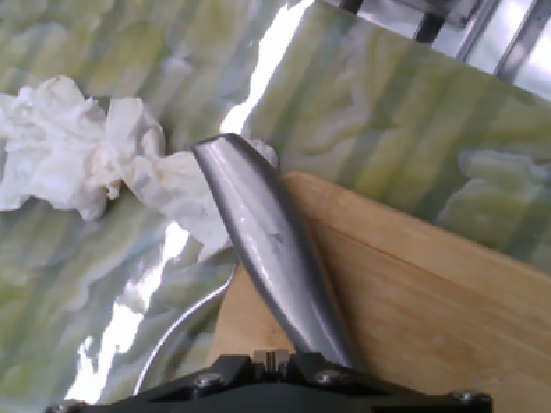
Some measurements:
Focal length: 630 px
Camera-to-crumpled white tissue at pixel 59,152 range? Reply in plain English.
The camera is separated from the crumpled white tissue at pixel 59,152 by 0.330 metres.
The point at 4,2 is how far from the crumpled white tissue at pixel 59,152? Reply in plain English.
The direct distance between the crumpled white tissue at pixel 59,152 and the point at 4,2 works out to 0.112 metres.
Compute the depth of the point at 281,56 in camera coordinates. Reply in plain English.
In this image, the depth of the point at 281,56 is roughly 0.310 metres.
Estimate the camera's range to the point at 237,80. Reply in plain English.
From the lens, the point at 237,80 is about 0.317 metres away.
